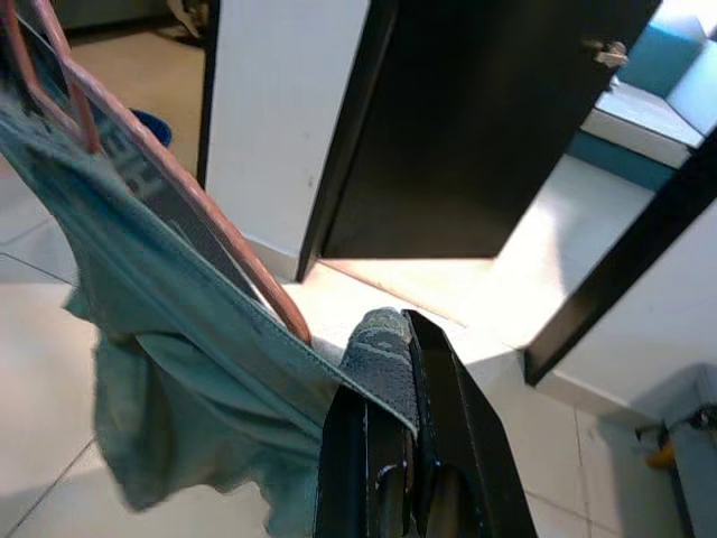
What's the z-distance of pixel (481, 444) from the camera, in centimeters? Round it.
About 7 centimetres from the camera.
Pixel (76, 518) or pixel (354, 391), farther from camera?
Pixel (76, 518) is the farther one.
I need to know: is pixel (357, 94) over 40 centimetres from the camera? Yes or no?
yes
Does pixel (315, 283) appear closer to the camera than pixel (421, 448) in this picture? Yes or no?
no
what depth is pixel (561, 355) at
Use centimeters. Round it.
Maybe 117 centimetres.
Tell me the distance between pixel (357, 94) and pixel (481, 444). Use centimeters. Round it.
Best guess: 103 centimetres.
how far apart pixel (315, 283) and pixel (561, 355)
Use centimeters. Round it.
70 centimetres or so.
